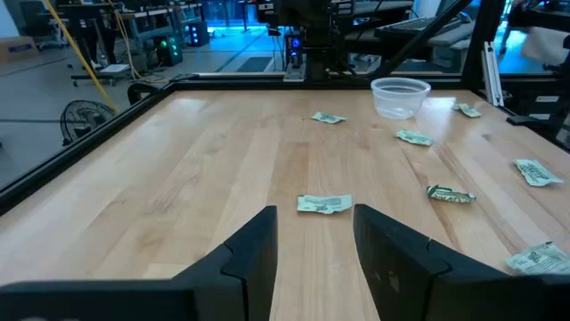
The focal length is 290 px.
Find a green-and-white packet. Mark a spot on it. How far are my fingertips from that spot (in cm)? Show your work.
Where the fingertips would meet: at (314, 214), depth: about 11.0 cm
Green-and-white packet: at (323, 204), depth: about 32.6 cm
Ahead = object depth - fingertip depth = 32.6 - 11.0 = 21.6 cm
Right of the fingertips: about 3.1 cm
Down from the fingertips: about 2.7 cm
Straight-line distance = sqrt(ahead^2 + right^2 + down^2) = sqrt(21.6^2 + 3.1^2 + 2.7^2) = 22.0 cm
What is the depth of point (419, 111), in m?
0.563
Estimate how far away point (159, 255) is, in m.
0.270
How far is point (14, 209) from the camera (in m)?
0.334
